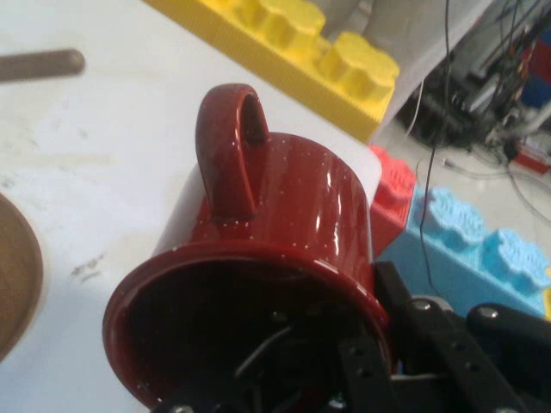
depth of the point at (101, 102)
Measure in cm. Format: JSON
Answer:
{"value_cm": 41.8}
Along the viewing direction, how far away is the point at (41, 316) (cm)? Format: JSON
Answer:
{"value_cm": 28.4}
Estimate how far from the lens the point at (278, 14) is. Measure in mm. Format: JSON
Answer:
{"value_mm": 813}
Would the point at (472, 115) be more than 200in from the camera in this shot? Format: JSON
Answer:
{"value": false}
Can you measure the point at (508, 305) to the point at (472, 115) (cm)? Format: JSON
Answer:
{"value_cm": 111.6}
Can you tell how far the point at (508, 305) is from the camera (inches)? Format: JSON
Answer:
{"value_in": 38.4}
